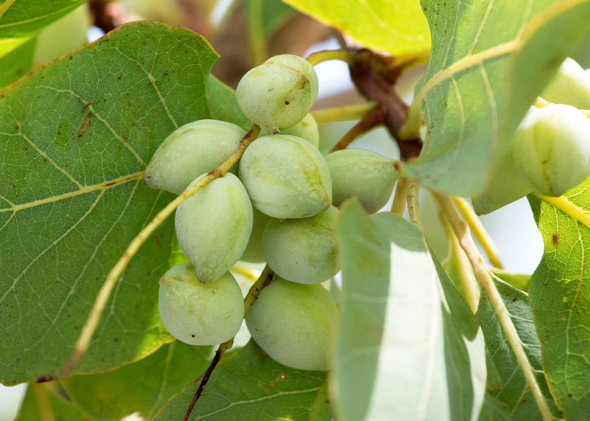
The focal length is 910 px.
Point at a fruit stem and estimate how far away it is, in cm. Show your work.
Location: (136, 246)
Edges: (61, 375), (252, 126)
Size in pixels = sqrt((252 - 61)^2 + (375 - 126)^2) = 314 px
Actual size ≈ 5.2 cm
Distance = focal length * actual size / size in pixels = 910 * 5.2 / 314 = 15.1 cm
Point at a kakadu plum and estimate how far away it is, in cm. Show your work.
Location: (215, 226)
Edges: (201, 281), (227, 173)
Size in pixels = sqrt((227 - 201)^2 + (281 - 173)^2) = 111 px
Actual size ≈ 2.0 cm
Distance = focal length * actual size / size in pixels = 910 * 2.0 / 111 = 16.4 cm
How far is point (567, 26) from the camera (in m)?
0.15
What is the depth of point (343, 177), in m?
0.18
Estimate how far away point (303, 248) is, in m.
0.17
